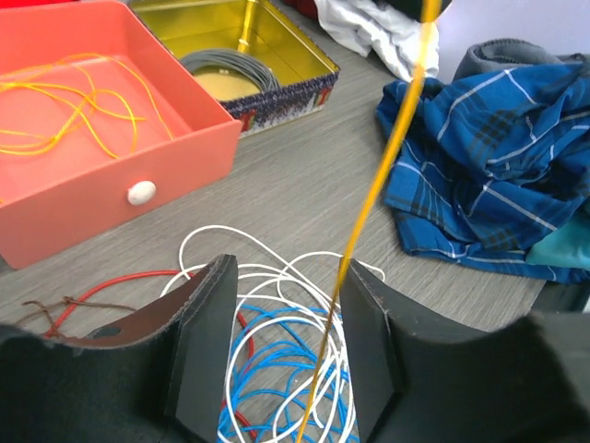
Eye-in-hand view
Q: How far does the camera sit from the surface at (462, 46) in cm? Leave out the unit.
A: 54.7
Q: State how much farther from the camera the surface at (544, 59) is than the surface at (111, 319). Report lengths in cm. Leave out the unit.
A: 13.5
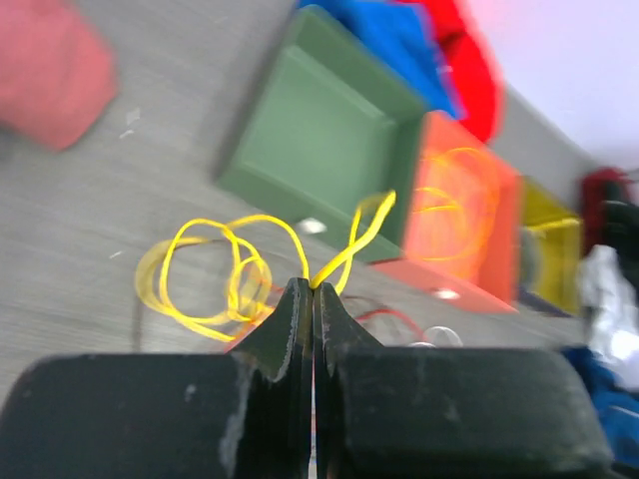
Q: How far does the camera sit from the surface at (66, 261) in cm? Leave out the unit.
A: 28.4
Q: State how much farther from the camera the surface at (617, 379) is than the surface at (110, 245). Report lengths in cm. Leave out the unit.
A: 25.6
